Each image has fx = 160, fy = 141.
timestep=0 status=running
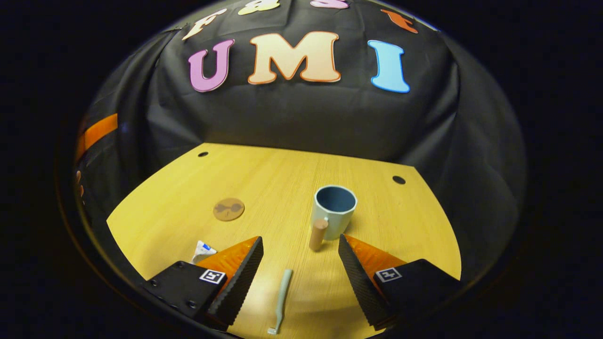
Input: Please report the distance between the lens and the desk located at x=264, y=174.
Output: That's 49.5 cm.
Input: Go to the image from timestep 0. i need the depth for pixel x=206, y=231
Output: Maybe 27.2 cm.
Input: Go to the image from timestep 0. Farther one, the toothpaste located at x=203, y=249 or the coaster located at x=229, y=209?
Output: The coaster lies farther out.
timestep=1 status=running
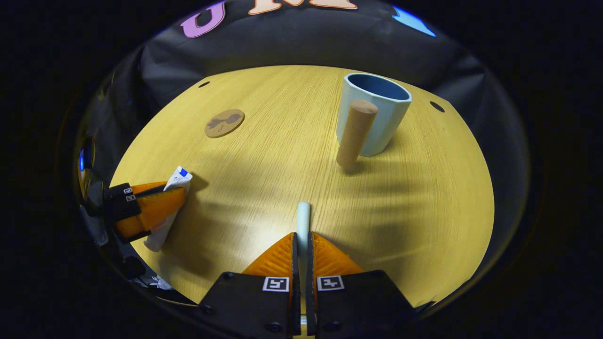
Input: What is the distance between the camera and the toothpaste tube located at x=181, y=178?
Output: Its depth is about 15.3 cm.
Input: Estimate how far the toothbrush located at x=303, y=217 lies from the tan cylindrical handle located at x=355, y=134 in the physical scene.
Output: That's roughly 10.2 cm.
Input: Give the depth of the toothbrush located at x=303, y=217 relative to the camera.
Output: Close to 14.6 cm.
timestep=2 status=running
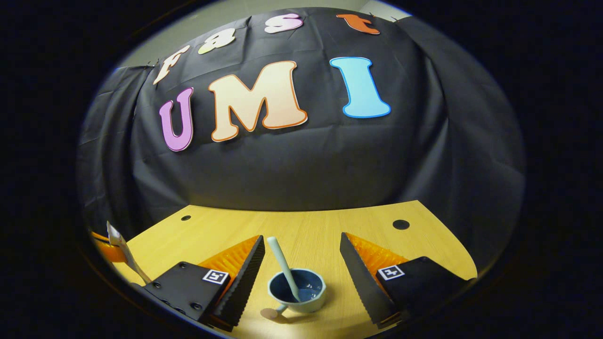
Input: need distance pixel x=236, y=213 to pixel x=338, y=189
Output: Around 42.1 cm.
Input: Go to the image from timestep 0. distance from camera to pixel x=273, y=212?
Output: That's 34.8 cm.
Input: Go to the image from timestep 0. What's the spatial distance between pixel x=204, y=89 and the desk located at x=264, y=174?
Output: Looks like 50.2 cm.
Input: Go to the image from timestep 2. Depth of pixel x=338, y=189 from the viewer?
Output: The camera is 52.1 cm from pixel x=338, y=189.
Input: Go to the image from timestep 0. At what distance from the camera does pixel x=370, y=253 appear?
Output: Pixel x=370, y=253 sits about 9.6 cm away.
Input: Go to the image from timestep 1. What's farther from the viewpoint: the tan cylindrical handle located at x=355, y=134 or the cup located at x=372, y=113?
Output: the tan cylindrical handle
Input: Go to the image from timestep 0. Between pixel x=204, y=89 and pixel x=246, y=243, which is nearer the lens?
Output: Pixel x=246, y=243 is in front.
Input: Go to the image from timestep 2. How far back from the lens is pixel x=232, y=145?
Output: Pixel x=232, y=145 sits about 51.0 cm away.
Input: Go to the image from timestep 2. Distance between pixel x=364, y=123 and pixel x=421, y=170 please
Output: About 32.6 cm apart.
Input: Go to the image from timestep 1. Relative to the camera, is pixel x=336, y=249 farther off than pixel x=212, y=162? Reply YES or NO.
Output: NO
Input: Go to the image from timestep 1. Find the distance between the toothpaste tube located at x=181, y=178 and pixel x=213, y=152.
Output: I'd say 7.5 cm.
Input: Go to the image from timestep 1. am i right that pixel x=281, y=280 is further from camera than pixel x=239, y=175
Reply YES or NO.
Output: NO
